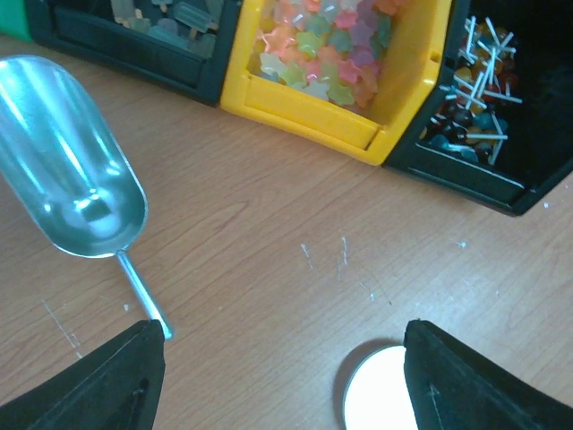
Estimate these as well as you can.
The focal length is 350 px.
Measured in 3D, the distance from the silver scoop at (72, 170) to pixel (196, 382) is 15.6 cm.
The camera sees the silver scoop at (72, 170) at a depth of 19.7 cm.
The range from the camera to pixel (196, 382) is 23.5 cm.
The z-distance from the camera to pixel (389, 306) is 26.8 cm.
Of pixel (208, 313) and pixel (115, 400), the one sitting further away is pixel (208, 313).
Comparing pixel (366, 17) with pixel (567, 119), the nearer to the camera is pixel (567, 119).
